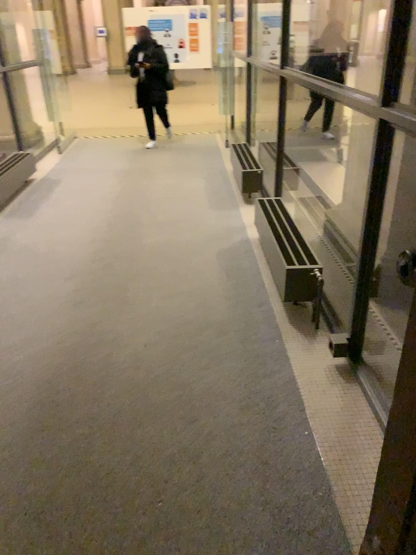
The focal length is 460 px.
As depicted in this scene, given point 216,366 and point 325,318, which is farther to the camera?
point 325,318

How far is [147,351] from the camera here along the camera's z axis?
7.59 feet

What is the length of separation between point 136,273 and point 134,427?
1384mm

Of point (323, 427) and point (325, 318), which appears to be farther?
point (325, 318)

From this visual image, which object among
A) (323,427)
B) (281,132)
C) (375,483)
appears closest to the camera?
(375,483)

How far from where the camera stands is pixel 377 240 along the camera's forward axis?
189 cm

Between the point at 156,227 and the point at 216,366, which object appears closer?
the point at 216,366

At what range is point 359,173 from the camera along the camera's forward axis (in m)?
2.81

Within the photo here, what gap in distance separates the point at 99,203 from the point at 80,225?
532 mm

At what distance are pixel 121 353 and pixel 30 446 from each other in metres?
0.63

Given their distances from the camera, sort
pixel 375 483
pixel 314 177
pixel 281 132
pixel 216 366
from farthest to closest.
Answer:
pixel 314 177, pixel 281 132, pixel 216 366, pixel 375 483

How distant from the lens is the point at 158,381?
2.11m

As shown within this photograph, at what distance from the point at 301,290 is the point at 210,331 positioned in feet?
1.77

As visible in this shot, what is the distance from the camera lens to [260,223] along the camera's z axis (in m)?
3.00

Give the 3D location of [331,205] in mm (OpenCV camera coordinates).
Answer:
(948, -499, 3508)

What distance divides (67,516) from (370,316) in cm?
161

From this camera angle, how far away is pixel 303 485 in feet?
5.25

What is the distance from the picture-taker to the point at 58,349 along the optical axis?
2355 mm

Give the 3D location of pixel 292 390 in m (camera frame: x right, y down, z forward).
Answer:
(0.38, 0.52, 2.03)

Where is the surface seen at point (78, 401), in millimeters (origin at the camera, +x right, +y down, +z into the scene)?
(-564, 566, 2010)

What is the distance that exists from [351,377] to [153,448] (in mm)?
932

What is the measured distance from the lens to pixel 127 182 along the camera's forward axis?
16.2 feet

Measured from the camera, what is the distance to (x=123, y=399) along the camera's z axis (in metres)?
2.01
